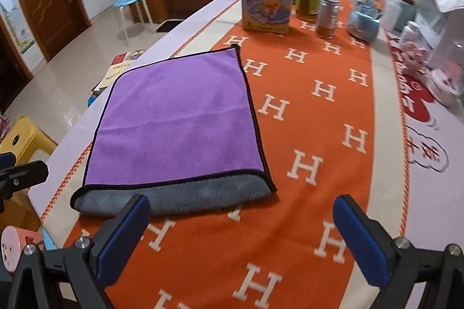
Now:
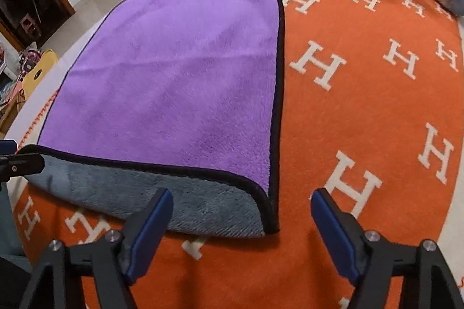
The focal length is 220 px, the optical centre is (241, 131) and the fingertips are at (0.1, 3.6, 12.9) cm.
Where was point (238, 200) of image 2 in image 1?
[254, 180]
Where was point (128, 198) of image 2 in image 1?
[188, 198]
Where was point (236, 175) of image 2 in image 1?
[248, 169]
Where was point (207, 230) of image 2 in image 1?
[242, 199]
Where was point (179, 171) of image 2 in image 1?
[216, 176]
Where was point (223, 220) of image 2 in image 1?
[249, 191]
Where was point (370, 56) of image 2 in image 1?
[303, 94]
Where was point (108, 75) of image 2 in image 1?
[141, 131]
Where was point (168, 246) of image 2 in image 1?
[219, 218]
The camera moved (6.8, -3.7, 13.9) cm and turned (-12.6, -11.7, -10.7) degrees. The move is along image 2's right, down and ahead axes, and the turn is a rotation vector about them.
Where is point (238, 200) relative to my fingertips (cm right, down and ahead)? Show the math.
Same point in image 1: (254, 180)
Lens distortion: small
Corrected for the turn = (254, 180) rotated by (12.6, 11.7, 10.7) degrees = (294, 137)
Disparity in y = 137 - 200 = -63 px
Pixels from centre = 137 - 131 = 6 px
Depth = (focal length * move down - pixels from centre * move ahead) / disparity = (220 * (-3.7) - 6 * 13.9) / (-63) = (-814 - 83.4) / (-63) = -897.4 / (-63) = 14.2 cm
Right of the camera = (x - centre x) * depth / focal length = (238 - 241) * 14.2 / 220 = -0.2 cm
Down from the camera = (y - centre y) * depth / focal length = (200 - 131) * 14.2 / 220 = 4.5 cm
Offset = (right, down, depth) - fingertips = (-0.2, 4.5, 14.2) - (0.1, 3.6, 12.9) = (-0.3, 0.9, 1.3) cm
Between the fingers? maybe
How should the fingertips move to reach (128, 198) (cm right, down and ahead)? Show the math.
Same point in image 1: (188, 198)
Lens distortion: too large to triangulate
Depth by eye ≈ 14.9 cm
Right of the camera ≈ -8.8 cm
Down from the camera ≈ 5.2 cm
Offset = (right, down, depth) - fingertips = (-8.8, 5.2, 14.9) - (0.1, 3.6, 12.9) = (-8.9, 1.6, 2.0) cm
Between the fingers? no
